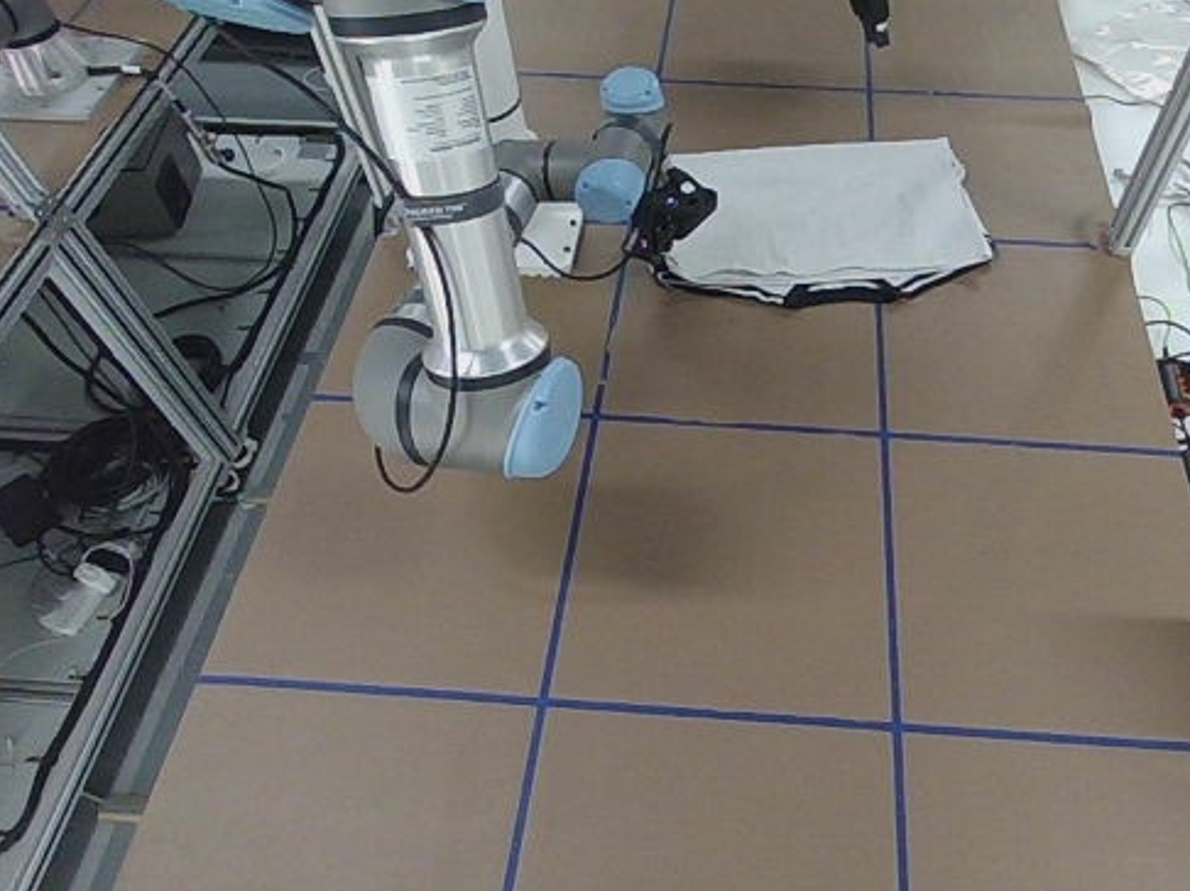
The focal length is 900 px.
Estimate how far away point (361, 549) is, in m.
1.135
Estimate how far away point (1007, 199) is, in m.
1.520
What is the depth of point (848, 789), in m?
0.967
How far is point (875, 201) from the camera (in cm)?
151.0
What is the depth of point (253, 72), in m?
3.235
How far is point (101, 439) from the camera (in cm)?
206.1
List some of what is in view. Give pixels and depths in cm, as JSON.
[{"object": "clear plastic sheet", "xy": [1144, 42], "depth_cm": 197.2}, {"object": "orange electronics board", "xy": [1183, 387], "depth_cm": 138.1}]
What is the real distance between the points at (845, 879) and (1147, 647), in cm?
45.0
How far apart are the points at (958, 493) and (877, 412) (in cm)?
16.2
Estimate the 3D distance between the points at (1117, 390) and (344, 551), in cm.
106.8
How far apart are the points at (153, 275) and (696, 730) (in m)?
2.206
